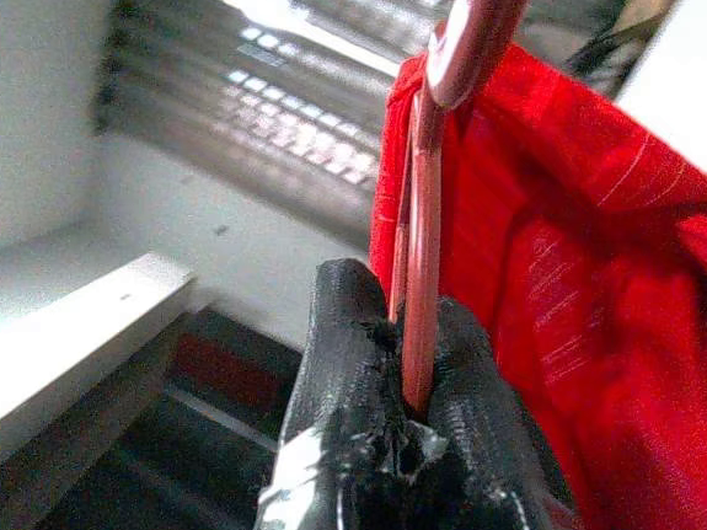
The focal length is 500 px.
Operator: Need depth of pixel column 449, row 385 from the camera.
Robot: 6.3 centimetres.
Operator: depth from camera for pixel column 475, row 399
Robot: 6.0 centimetres.
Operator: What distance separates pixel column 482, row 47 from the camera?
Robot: 5.8 centimetres.
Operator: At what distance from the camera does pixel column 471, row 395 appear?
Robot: 6.1 centimetres.
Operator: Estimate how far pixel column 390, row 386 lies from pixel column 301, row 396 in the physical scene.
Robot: 1.1 centimetres.
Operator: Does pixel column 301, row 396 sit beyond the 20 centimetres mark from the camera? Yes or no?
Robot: No.
